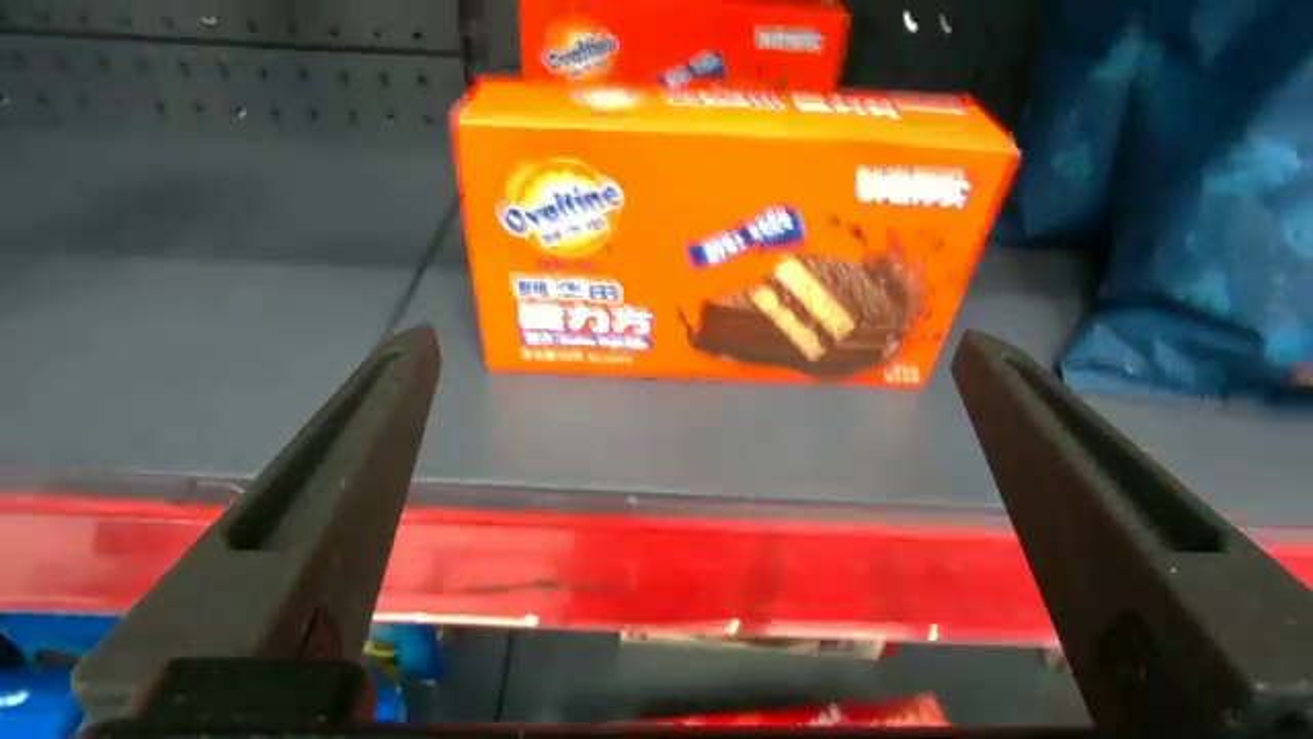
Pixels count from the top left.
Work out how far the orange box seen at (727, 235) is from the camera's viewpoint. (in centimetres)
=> 24.0 cm
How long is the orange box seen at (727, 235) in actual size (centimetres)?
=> 18.5 cm
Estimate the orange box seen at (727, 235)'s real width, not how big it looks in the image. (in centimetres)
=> 11.0 cm
